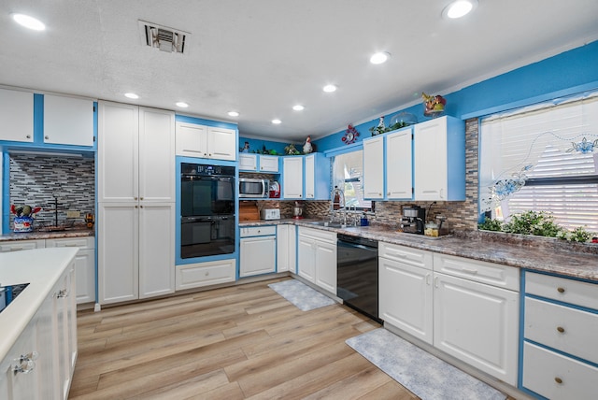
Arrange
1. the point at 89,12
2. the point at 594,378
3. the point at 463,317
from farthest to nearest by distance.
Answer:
the point at 463,317
the point at 89,12
the point at 594,378

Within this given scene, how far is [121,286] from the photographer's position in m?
3.11

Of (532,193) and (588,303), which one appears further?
(532,193)

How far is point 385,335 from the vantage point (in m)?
2.45

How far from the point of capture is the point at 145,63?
7.23 feet

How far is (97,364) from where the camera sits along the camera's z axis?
203 centimetres

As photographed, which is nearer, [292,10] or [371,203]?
[292,10]

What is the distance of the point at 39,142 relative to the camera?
9.05 ft

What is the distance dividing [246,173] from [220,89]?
1.93m

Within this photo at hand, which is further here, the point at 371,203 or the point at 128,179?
the point at 371,203

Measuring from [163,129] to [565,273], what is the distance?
154 inches

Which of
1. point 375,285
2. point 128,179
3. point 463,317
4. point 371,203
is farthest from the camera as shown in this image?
point 371,203

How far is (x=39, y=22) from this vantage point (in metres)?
1.70

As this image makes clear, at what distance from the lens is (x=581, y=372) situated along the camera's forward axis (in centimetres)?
140

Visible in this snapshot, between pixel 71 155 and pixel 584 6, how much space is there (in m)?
4.76

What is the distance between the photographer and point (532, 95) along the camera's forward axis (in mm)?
2117

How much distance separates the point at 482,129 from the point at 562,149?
1.99 ft

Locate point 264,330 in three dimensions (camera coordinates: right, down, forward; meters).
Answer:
(-0.33, 1.27, 2.57)

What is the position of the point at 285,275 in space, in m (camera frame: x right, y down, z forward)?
(-0.22, 1.23, 4.29)

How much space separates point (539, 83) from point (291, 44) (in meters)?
1.98

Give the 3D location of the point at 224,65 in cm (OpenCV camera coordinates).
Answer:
(-64, -115, 226)

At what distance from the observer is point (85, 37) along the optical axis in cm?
186

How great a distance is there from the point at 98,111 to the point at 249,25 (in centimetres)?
233
